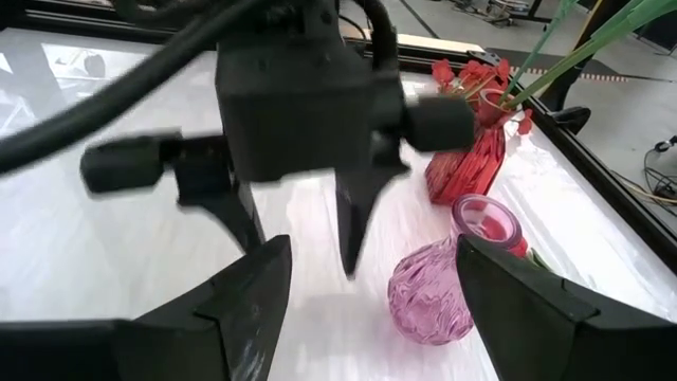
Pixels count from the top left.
tool-frame up/down offset to the pink vase at <434, 286> (centimetres): 6.6 down
the pink vase at <434, 286> left-right offset (centimetres): 4.3 right
TCP to the pink vase at <434, 286> along tool axis (centimetres): 7.2
